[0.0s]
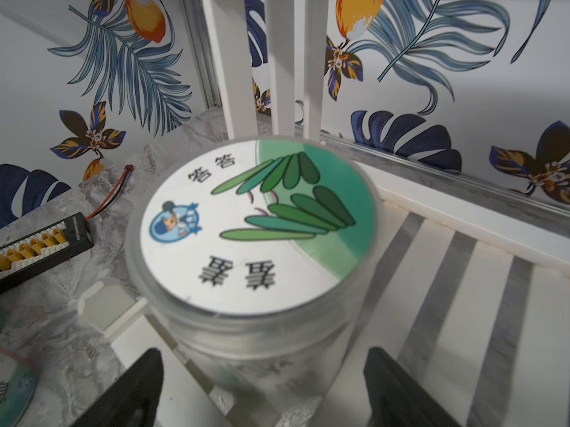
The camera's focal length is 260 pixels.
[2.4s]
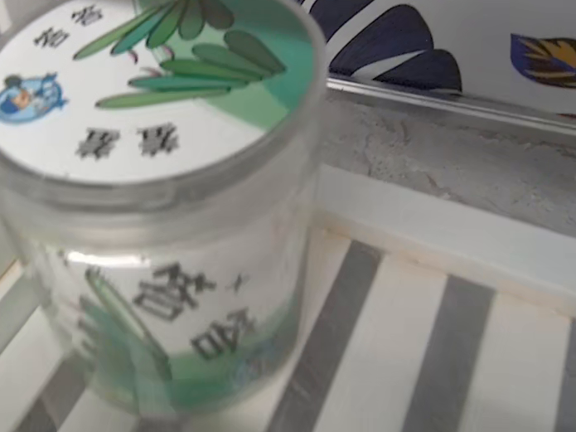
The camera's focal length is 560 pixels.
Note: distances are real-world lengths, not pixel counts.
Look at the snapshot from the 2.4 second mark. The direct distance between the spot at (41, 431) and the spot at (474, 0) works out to 0.401 meters.
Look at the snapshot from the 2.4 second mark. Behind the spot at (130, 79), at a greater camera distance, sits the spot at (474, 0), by 0.321 meters.
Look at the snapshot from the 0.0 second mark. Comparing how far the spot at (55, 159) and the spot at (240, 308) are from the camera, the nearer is the spot at (240, 308).
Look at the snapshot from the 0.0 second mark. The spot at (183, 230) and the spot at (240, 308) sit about 0.036 meters from each other.
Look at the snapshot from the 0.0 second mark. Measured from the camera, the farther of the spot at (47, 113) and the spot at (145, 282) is the spot at (47, 113).
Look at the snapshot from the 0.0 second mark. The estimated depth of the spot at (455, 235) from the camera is 0.190 meters.
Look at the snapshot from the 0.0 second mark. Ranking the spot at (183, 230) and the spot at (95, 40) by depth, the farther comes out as the spot at (95, 40).
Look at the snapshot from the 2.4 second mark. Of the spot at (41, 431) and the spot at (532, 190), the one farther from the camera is the spot at (532, 190).
